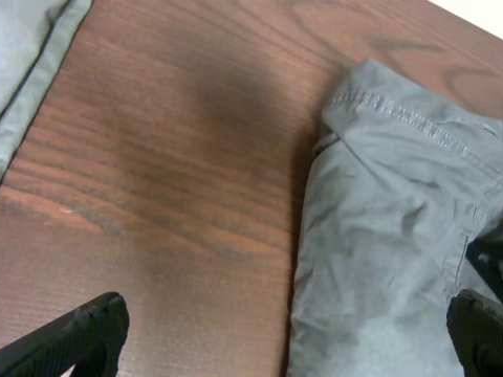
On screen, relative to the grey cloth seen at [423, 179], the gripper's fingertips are lower.
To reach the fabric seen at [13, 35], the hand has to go left.
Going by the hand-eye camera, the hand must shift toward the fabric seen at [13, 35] up.
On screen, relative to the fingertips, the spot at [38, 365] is lower.
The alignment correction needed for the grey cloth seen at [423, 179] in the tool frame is 12.0 cm to the right and 5.4 cm down.
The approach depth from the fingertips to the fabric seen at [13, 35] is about 17.2 cm.
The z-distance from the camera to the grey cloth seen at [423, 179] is 30.4 cm.
